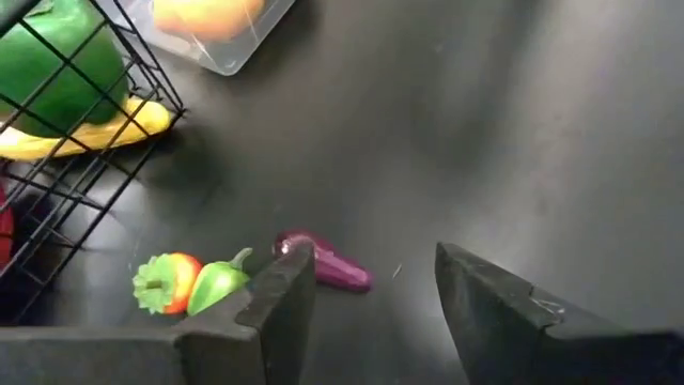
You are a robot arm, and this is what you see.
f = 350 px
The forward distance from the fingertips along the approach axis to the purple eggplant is 2.6 inches.
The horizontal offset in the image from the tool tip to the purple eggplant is 0.8 inches left.
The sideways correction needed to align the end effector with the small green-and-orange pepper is 3.7 inches left.
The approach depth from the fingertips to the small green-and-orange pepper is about 2.4 inches.
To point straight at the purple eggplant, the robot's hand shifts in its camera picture down.
